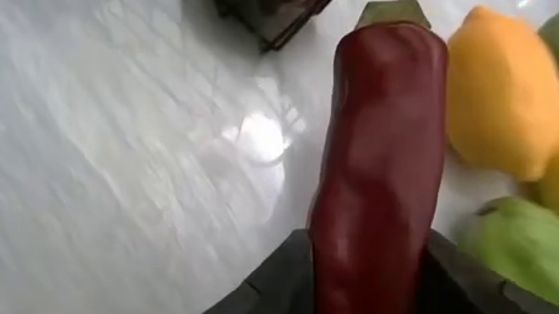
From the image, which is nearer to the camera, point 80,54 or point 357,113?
point 357,113

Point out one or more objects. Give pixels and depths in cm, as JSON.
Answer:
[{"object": "long dark red pepper", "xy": [375, 167], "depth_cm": 8.9}]

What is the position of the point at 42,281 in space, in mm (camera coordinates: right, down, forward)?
(-95, 51, 169)

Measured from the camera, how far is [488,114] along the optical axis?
0.159m

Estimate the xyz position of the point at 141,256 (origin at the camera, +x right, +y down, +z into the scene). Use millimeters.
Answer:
(-58, 43, 175)

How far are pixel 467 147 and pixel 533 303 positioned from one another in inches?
4.85

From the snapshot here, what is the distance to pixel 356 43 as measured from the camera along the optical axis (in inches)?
3.81

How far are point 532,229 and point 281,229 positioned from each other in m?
0.105

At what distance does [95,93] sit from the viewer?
0.190m

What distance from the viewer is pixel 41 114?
18.5 cm

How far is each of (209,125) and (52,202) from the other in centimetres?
7.2

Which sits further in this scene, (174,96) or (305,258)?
(174,96)

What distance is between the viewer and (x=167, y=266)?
175mm

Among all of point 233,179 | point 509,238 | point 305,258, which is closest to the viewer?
point 305,258

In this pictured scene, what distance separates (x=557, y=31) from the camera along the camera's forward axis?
0.638ft

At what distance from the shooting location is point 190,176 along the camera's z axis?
18.5cm

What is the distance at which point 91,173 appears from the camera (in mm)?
181

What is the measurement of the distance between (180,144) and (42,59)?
7.1 centimetres
